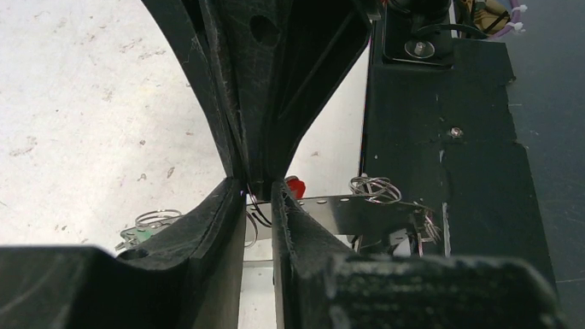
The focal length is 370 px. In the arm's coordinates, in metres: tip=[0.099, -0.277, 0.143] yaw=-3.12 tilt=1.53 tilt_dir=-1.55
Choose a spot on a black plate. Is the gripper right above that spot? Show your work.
Black plate: pixel (455, 190)
Where the gripper would land: (256, 185)
Gap right in the picture ≈ 0.150 m
Gap up in the picture ≈ 0.072 m
Picture right, in the arm's axes = (cos(yaw), sin(yaw)) = (cos(-3.12), sin(-3.12)) = (-1.000, -0.022)
Picture up, in the arm's axes = (-sin(yaw), cos(yaw)) = (0.022, -1.000)
Move = gap right · picture right + gap up · picture up = 0.150 · (-1.000, -0.022) + 0.072 · (0.022, -1.000) = (-0.148, -0.075) m
Goal = tip + move = (0.099, -0.277) + (-0.148, -0.075) = (-0.049, -0.352) m
Length of the move = √((-0.148)² + (-0.075)²) = 0.166 m
Lined up (within 0.02 m)? 0.166 ≥ 0.02, so no
